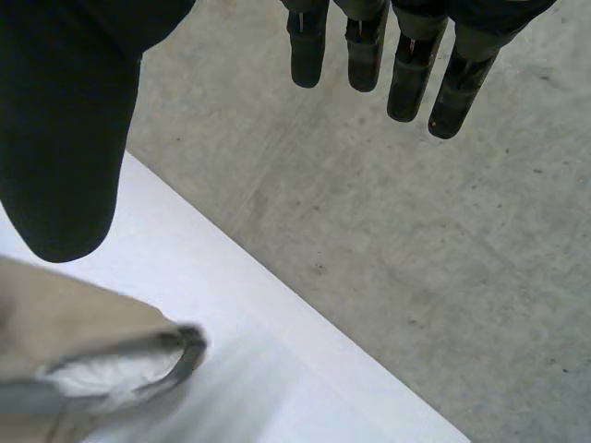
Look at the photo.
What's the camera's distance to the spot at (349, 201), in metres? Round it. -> 0.70
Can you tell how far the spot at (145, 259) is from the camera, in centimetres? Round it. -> 60
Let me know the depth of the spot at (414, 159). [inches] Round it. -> 26
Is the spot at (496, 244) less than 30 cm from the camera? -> no
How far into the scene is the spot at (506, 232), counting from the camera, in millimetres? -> 614
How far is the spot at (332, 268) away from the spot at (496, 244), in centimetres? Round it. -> 29
